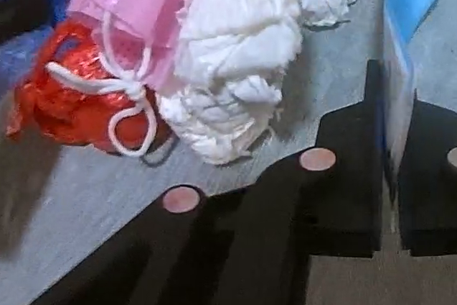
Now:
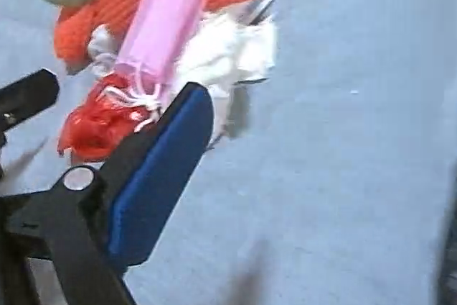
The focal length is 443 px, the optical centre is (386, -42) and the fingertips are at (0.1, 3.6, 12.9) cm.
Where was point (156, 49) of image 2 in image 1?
out of view
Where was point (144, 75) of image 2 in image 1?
[118, 33]
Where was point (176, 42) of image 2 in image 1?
out of view
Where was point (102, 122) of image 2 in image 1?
[60, 106]
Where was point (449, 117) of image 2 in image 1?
out of view
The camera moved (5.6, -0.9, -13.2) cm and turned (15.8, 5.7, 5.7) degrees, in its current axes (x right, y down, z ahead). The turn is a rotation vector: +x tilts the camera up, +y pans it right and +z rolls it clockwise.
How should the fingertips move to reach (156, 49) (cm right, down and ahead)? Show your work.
In image 1: out of view, so can't triangulate
Depth by eye ≈ 23.8 cm
Right of the camera ≈ -14.0 cm
Down from the camera ≈ 5.5 cm
Offset = (right, down, depth) − fingertips = (-14.0, 5.5, 23.8) − (0.1, 3.6, 12.9) = (-14.1, 1.9, 10.9) cm
Between the fingers? no
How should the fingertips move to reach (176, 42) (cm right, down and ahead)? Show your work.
In image 1: out of view, so can't triangulate
Depth by eye ≈ 24.6 cm
Right of the camera ≈ -12.9 cm
Down from the camera ≈ 5.2 cm
Offset = (right, down, depth) − fingertips = (-12.9, 5.2, 24.6) − (0.1, 3.6, 12.9) = (-13.0, 1.6, 11.7) cm
Between the fingers? no
